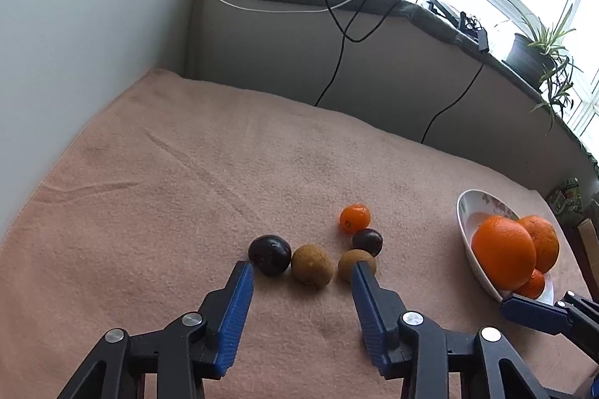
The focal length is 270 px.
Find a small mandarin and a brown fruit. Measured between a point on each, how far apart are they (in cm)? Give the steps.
Small mandarin: at (355, 218), depth ≈ 21.3 cm
Brown fruit: at (312, 265), depth ≈ 16.7 cm
Gap in the image plane ≈ 4.5 cm
Depth gap = 21.3 - 16.7 = 4.6 cm
Distance = √(gap in the image plane² + depth gap²) = √(4.5² + 4.6²) = 6.4 cm
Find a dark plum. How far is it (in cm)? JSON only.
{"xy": [269, 255], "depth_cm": 16.7}
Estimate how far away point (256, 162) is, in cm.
24.4
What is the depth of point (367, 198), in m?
0.26
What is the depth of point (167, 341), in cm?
6.4
